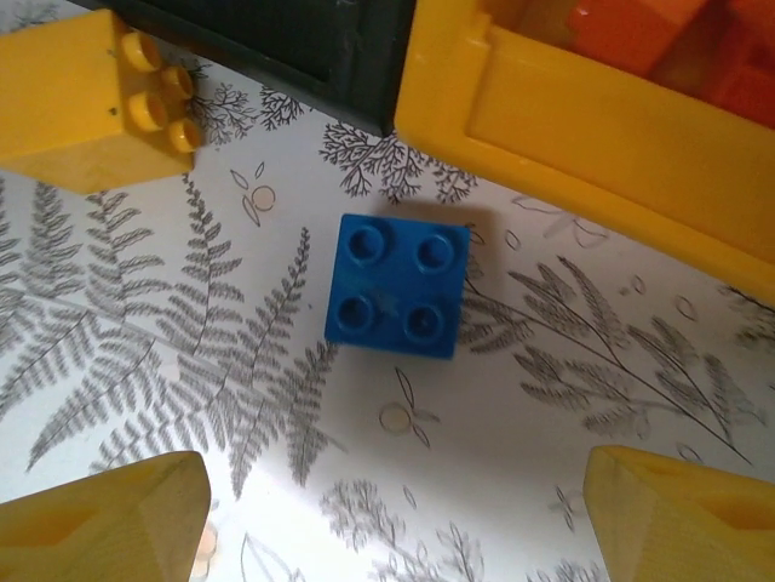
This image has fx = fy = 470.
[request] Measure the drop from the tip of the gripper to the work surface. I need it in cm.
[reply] 3.6 centimeters.
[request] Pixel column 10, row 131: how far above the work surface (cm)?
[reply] 3.1 centimeters.
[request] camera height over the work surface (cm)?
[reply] 13.1 centimeters.
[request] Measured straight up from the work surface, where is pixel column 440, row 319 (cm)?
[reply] 2.3 centimeters.
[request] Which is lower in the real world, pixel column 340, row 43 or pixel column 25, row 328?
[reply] Pixel column 25, row 328.
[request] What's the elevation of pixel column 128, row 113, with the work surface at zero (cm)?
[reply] 3.0 centimeters.
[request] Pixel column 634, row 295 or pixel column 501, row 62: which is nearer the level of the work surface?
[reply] Pixel column 634, row 295.
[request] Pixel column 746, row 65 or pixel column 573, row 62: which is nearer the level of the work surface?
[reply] Pixel column 746, row 65.
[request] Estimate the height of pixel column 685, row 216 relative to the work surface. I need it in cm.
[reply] 3.5 centimeters.
